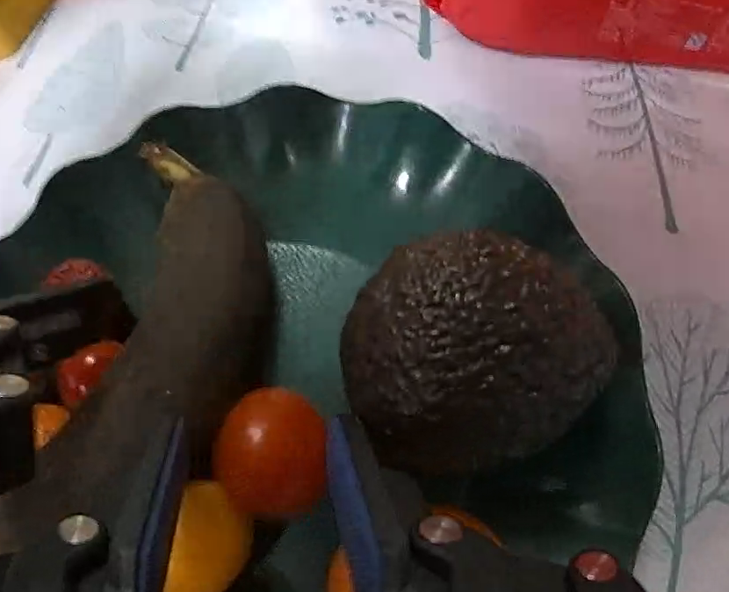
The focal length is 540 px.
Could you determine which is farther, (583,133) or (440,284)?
(583,133)

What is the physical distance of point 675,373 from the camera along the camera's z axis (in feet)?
0.53

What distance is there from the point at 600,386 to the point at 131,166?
17.2cm

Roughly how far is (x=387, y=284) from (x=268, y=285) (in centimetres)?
5.2

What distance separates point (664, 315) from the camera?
169 mm

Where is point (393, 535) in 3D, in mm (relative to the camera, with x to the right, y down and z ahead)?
(6, 39, 83)

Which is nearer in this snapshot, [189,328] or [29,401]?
[29,401]

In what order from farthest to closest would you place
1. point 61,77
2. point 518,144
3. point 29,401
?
point 61,77, point 518,144, point 29,401

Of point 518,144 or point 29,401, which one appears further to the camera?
point 518,144

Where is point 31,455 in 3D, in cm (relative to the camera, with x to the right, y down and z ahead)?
(-5.6, 2.9, 7.7)

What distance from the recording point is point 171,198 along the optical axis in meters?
0.17

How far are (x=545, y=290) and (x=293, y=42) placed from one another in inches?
7.01

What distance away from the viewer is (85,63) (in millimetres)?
243

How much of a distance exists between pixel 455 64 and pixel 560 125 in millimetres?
53

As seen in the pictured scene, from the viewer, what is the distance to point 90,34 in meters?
0.25

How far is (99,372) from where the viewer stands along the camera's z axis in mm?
143

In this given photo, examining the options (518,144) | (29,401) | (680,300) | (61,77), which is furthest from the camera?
(61,77)

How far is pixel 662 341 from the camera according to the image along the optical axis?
0.544 ft

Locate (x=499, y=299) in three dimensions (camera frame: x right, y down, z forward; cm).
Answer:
(3.0, 0.1, 11.5)

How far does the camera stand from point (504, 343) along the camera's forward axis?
114mm

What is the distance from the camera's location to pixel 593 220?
7.27 inches

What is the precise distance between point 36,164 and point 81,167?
0.06 metres

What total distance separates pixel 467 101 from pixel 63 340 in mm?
175
